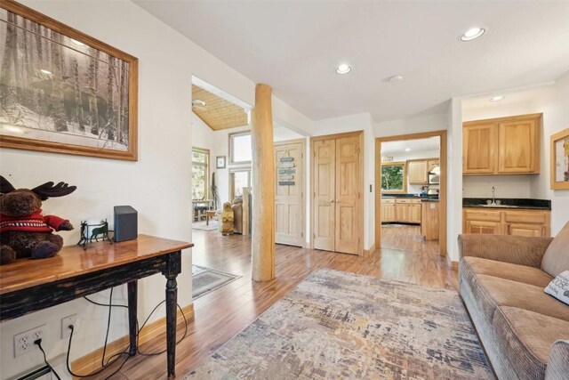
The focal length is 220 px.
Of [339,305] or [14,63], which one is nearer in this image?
[14,63]

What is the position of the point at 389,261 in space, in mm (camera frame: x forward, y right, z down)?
(3590, 1694, 1144)

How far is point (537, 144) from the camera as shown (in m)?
3.19

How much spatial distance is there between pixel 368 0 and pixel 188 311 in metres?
2.82

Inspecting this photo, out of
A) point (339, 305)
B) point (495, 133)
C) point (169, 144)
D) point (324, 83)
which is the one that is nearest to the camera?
point (169, 144)

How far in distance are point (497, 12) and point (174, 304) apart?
119 inches

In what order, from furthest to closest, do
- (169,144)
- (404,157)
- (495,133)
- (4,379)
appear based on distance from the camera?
(404,157) > (495,133) > (169,144) > (4,379)

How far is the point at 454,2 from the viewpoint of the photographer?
1.58 meters

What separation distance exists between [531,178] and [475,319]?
10.4ft

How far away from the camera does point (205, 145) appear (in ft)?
27.5

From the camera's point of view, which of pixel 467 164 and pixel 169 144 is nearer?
pixel 169 144

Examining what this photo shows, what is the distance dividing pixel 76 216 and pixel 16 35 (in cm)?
97

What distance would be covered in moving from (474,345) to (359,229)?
2275 mm

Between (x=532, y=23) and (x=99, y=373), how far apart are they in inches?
157

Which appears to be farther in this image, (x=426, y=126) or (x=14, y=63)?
(x=426, y=126)

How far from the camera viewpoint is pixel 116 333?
1.51 meters

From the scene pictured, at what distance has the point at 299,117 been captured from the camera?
151 inches

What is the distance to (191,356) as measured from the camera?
1.53 metres

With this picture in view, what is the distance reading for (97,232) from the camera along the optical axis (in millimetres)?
1320

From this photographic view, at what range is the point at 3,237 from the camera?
0.99 meters

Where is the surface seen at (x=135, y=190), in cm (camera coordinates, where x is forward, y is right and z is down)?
(161, -107, 0)

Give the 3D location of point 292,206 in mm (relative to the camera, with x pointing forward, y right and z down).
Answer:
(4512, 153, 341)

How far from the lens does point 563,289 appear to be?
4.37 feet
